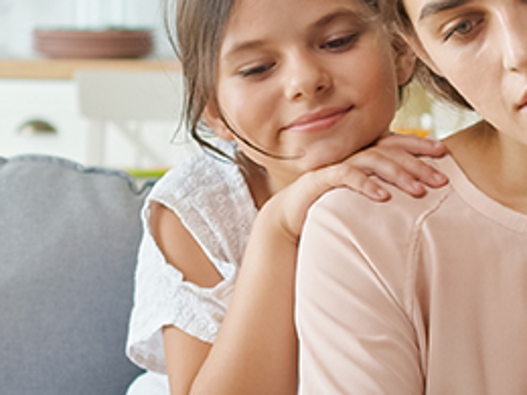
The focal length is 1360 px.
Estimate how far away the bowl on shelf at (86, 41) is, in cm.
447.3
